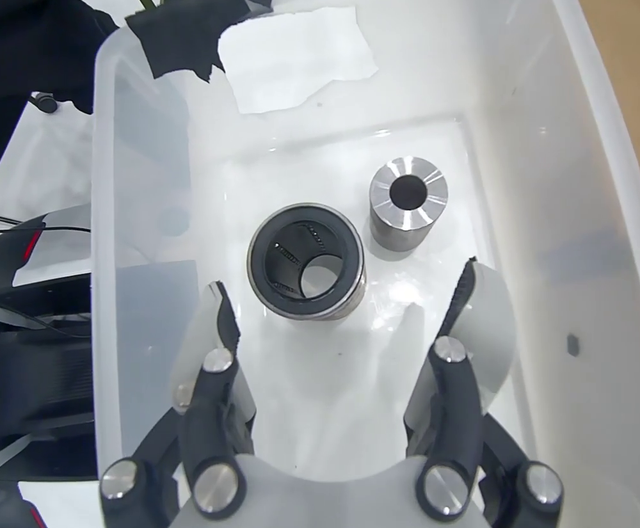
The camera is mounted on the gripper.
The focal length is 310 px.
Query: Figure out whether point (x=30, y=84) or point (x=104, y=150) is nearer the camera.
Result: Point (x=104, y=150).
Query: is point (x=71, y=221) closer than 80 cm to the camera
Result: Yes.
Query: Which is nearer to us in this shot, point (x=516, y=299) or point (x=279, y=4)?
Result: Point (x=279, y=4).
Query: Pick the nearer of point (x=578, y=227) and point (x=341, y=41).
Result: Point (x=578, y=227).
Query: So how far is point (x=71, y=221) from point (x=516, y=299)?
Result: Approximately 64 cm.
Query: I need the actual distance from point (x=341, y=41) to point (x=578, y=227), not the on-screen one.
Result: Approximately 13 cm.
